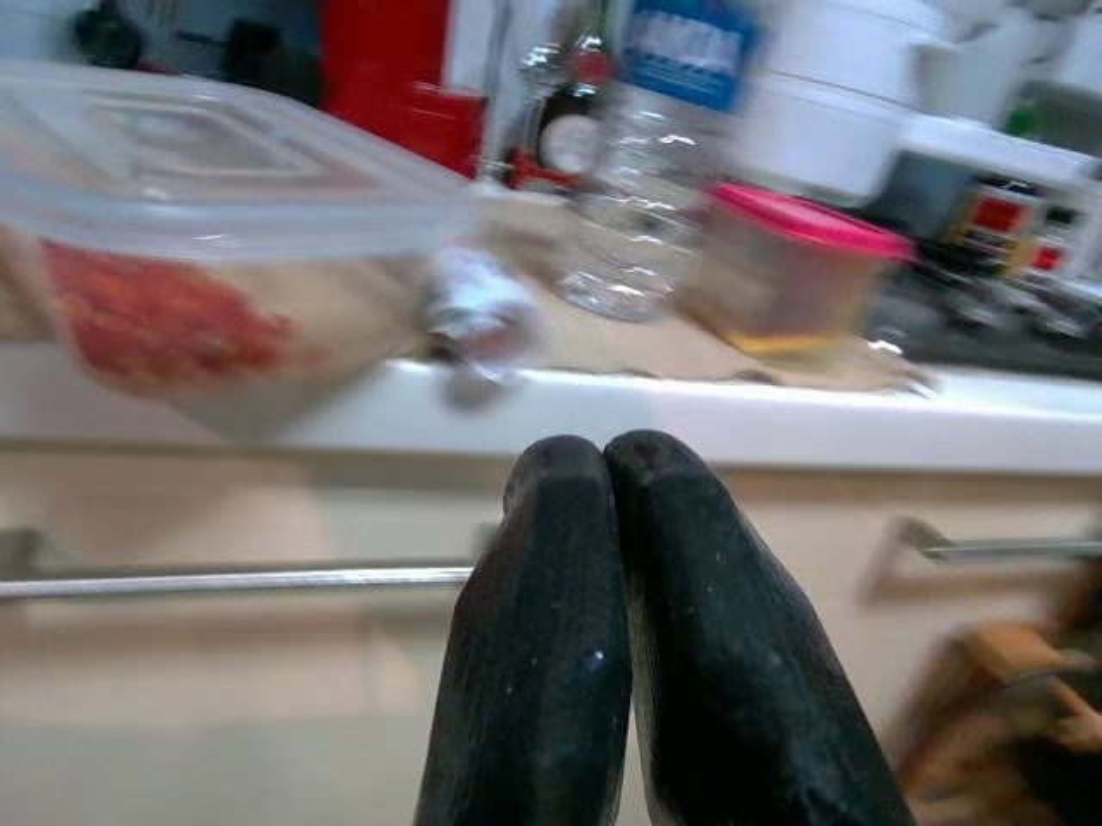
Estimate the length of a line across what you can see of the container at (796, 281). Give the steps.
Real size ~ 7.8 cm
Edge pixels: (703, 257), (868, 300)
Apparent size = sqrt((868 - 703)**2 + (300 - 257)**2) = 171 px
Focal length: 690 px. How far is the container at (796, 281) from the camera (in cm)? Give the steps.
Distance from the camera = focal length * real size / apparent size = 690 * 7.8 / 171 = 31.5 cm
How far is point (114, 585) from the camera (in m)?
0.24
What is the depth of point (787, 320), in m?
0.32
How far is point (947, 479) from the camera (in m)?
0.38
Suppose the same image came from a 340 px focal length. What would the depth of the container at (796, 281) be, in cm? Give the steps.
Distance from the camera = focal length * real size / apparent size = 340 * 7.8 / 171 = 15.5 cm
